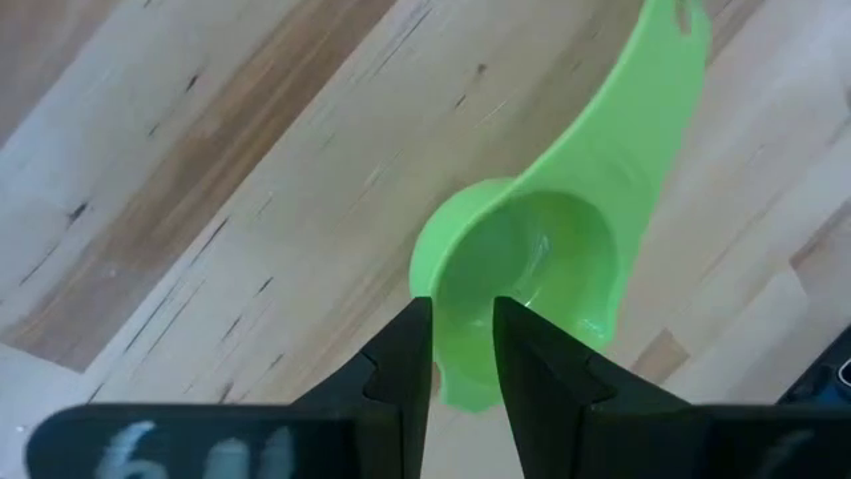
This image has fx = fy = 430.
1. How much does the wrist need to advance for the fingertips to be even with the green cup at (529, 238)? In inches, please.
Looks like 1.6 in.
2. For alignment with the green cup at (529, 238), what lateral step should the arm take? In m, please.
0.024 m to the right, roughly.
